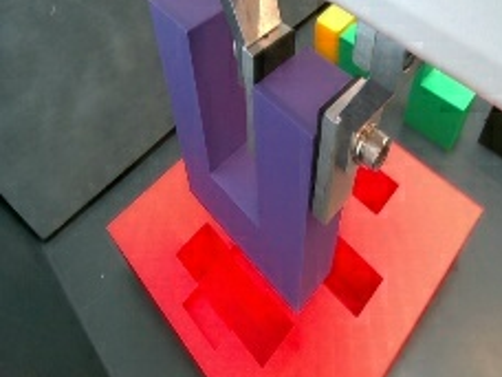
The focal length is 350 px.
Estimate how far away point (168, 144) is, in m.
0.418
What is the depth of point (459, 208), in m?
0.288
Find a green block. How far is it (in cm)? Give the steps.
Position in the image: (439, 104)
Opposite edges: (409, 93), (462, 120)
Size in the image = √((462 − 409)² + (120 − 93)²) = 59 px
Real size ≈ 6.1 cm
Depth = focal length × real size / size in the image = 350 × 6.1 / 59 = 36.2 cm
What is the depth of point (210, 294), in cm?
32.0
